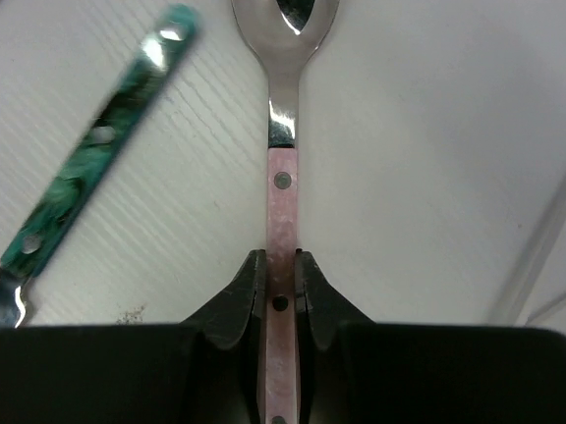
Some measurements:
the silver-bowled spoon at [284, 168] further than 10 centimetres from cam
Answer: yes
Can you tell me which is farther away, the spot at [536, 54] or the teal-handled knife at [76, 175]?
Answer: the spot at [536, 54]
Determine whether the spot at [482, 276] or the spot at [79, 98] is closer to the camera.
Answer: the spot at [79, 98]
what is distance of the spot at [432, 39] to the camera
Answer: about 15.8 centimetres
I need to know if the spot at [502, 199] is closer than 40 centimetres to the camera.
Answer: yes
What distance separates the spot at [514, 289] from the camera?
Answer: about 16.4 centimetres
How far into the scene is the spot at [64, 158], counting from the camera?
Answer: about 14.0 centimetres
